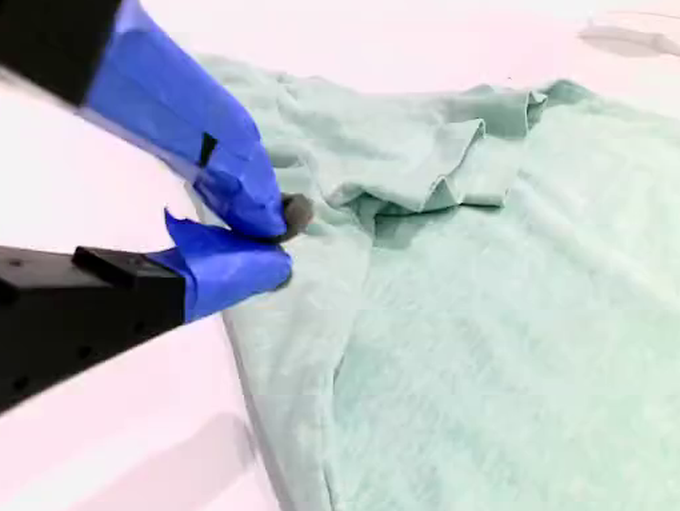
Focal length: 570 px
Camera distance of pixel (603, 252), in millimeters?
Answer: 192
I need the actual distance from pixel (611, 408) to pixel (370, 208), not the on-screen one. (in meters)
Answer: 0.109
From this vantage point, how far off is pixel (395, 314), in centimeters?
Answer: 17.2
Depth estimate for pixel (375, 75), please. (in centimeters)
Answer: 32.5
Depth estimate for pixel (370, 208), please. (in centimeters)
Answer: 21.5
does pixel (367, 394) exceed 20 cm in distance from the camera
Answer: no
